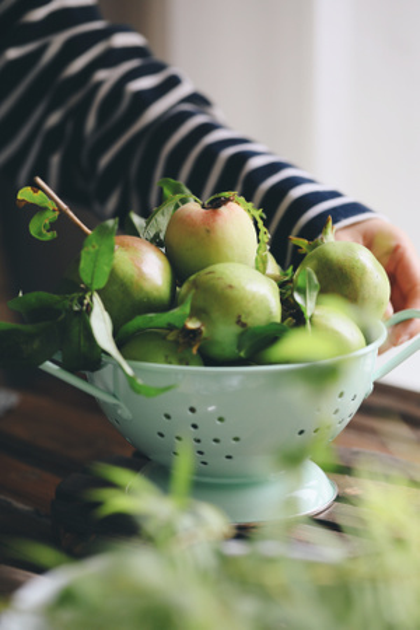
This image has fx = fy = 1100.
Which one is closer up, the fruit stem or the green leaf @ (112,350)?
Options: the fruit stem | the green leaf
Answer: the green leaf
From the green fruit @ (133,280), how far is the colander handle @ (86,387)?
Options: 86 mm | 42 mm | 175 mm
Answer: 86 mm
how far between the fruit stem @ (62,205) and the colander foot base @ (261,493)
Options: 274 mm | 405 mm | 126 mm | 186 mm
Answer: 274 mm
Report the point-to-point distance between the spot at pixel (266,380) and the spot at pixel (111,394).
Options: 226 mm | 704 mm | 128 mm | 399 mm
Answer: 128 mm
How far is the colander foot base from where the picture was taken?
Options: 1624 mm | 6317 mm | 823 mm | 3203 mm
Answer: 823 mm
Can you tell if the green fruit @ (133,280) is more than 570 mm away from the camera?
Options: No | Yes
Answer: Yes
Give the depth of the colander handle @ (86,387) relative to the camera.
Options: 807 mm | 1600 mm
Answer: 807 mm
